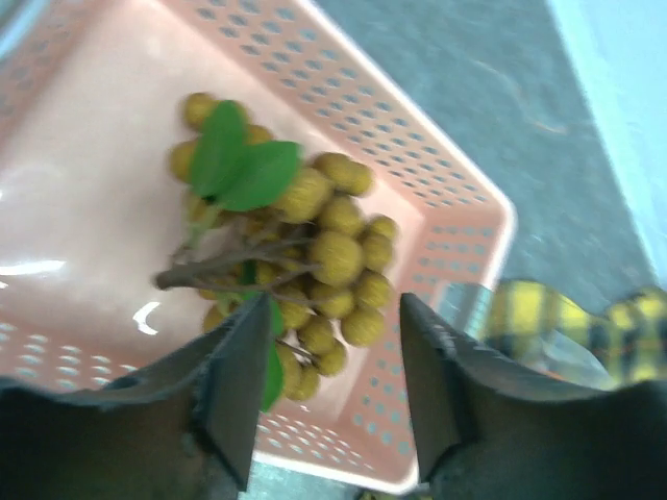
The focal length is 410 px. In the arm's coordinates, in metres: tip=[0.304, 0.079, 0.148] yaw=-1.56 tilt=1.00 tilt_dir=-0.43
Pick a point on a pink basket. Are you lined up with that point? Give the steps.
Pink basket: at (438, 178)
Where the gripper would land if lowered vertically: (275, 289)
Gap right in the picture ≈ 0.139 m
Gap up in the picture ≈ 0.067 m
Picture right, in the arm's axes = (cos(yaw), sin(yaw)) = (cos(-1.56), sin(-1.56)) = (0.011, -1.000)
Picture up, in the arm's axes = (-sin(yaw), cos(yaw)) = (1.000, 0.011)
Move = gap right × picture right + gap up × picture up = 0.139 × (0.011, -1.000) + 0.067 × (1.000, 0.011) = (0.069, -0.138) m
Goal = tip + move = (0.304, 0.079) + (0.069, -0.138) = (0.373, -0.059) m
Length of the move = √(0.069² + (-0.138)²) = 0.154 m
Lined up (within 0.02 m)? 0.154 ≥ 0.02, so no
